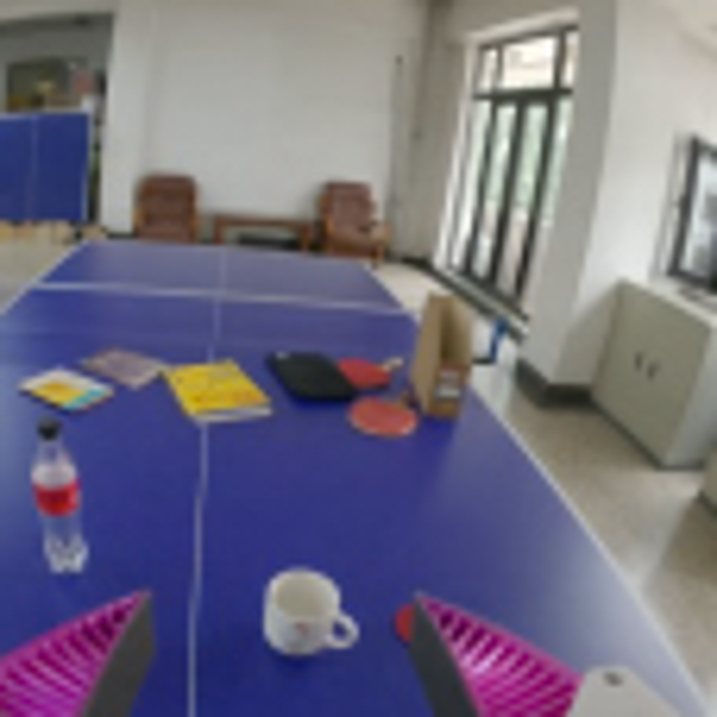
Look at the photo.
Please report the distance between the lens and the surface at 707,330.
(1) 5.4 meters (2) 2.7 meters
2

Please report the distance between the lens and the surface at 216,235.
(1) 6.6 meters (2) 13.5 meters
1

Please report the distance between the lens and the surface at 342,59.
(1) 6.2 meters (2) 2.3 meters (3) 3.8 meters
1

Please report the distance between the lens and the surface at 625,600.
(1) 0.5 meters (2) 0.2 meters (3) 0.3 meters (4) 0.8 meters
4

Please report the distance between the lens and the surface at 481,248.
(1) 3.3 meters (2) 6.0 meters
2

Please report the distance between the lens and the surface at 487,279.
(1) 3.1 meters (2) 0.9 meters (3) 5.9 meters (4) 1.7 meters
3

